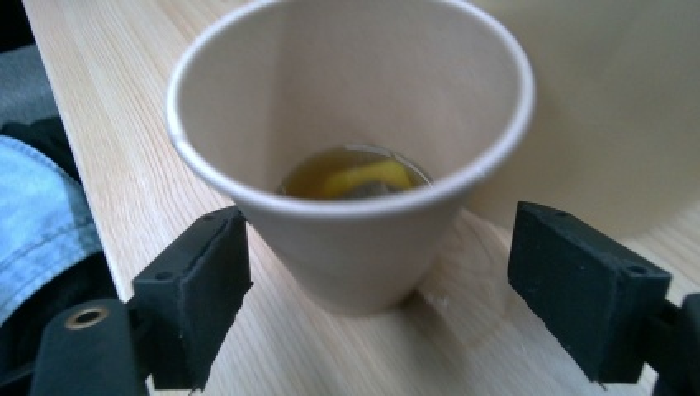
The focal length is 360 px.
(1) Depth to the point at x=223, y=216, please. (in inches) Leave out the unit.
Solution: 3
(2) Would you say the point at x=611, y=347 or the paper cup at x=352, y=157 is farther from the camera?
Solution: paper cup at x=352, y=157
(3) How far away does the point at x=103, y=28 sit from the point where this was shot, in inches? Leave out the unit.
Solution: 10
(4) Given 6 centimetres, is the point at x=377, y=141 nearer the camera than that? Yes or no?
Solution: No
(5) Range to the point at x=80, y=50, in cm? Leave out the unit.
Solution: 23
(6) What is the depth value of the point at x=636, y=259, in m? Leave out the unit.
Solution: 0.07
